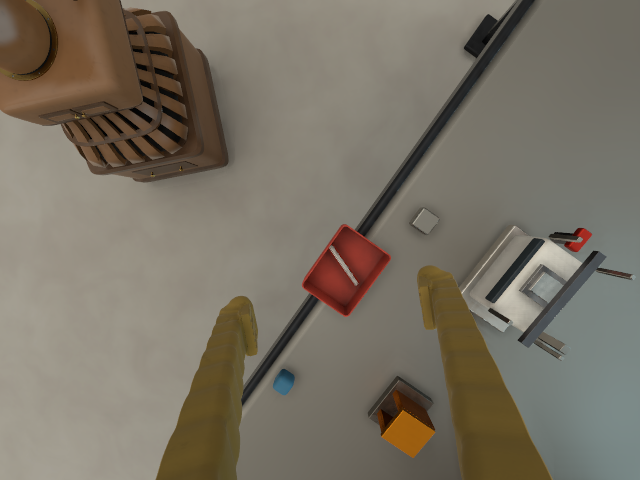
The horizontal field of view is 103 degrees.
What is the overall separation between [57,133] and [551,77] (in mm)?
2149

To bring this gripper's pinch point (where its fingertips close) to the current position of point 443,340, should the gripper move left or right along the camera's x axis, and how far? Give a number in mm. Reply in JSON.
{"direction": "right", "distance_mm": 42}

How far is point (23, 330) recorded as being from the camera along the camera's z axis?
5.147 ft

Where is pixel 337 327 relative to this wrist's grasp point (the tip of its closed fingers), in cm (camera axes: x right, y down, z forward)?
(2.7, 14.8, 37.1)

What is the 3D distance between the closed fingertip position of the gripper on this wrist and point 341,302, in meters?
0.373

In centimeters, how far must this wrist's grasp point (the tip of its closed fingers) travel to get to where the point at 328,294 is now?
36.6

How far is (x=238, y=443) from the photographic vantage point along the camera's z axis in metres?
0.105

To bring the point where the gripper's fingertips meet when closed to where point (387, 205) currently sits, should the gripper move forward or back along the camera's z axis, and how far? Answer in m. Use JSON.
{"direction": "forward", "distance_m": 0.345}

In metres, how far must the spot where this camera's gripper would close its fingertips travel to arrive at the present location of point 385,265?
0.319

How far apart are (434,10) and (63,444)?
3.320 metres

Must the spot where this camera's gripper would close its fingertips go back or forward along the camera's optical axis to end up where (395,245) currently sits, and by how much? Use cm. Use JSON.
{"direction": "forward", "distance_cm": 34.5}

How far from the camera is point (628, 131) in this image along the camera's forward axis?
0.527 metres

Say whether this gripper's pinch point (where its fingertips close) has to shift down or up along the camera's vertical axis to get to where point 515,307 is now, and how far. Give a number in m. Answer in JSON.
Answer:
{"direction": "down", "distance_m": 0.068}

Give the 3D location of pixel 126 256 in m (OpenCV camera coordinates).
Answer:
(-1.121, 0.096, 1.491)

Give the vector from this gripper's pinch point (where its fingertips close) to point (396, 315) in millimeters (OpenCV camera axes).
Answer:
(162, 118, 362)

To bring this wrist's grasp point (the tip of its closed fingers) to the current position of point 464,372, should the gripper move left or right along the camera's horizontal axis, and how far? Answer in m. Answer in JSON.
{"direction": "right", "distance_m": 0.038}

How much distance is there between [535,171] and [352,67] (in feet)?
3.683

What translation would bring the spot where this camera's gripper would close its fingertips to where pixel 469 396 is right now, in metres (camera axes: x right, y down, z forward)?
(0.033, -0.006, -0.146)

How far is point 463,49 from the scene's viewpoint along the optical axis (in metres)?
1.299

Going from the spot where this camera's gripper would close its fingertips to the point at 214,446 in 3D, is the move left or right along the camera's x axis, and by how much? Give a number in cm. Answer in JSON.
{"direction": "left", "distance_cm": 4.7}
